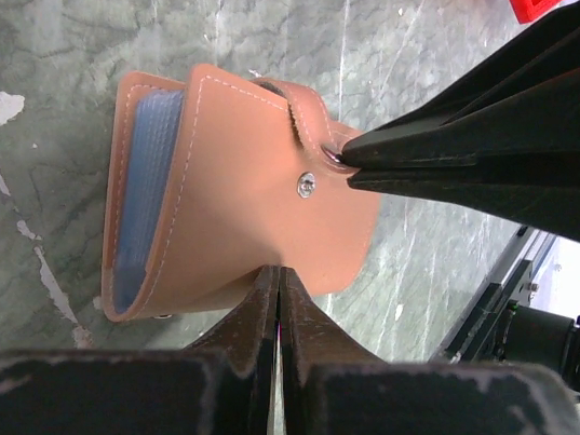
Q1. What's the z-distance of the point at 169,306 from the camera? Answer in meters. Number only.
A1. 0.120

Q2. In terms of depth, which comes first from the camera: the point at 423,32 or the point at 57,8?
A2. point at 57,8

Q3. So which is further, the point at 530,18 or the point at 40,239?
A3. point at 530,18

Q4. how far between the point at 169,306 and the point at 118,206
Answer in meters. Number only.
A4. 0.034

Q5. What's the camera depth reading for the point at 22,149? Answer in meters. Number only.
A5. 0.107

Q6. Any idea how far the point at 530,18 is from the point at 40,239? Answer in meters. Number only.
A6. 0.330

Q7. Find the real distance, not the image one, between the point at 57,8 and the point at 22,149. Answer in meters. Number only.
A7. 0.038

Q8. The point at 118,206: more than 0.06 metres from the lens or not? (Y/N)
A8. Y

